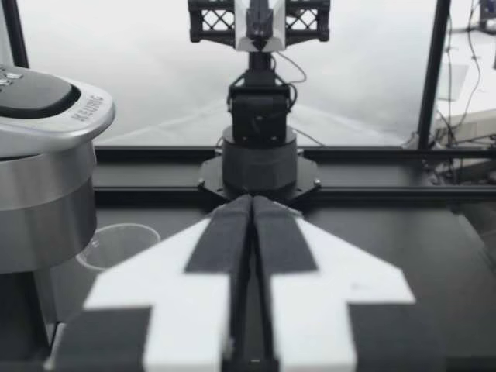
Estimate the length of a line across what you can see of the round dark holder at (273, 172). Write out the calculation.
Real span ≈ 19.5 cm
Opposite edges: (202, 164), (316, 165)
Span in pixels = sqrt((316 - 202)^2 + (165 - 164)^2) = 114 px
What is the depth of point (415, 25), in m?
0.93
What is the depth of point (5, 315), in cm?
41.5
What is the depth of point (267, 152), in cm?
75.1
